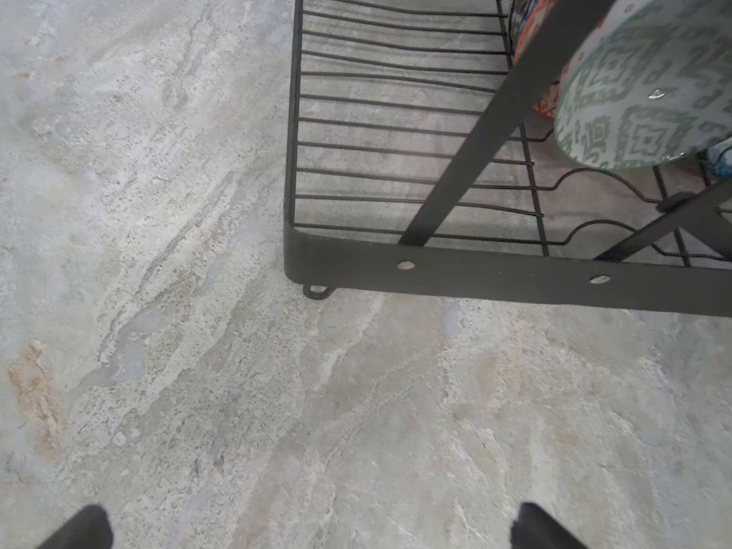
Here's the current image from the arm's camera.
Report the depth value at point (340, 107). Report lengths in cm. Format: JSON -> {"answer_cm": 29.3}
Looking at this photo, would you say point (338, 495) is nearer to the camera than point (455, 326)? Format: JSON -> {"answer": true}
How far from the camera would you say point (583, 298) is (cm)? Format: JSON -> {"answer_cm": 24.0}
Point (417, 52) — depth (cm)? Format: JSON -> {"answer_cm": 32.6}
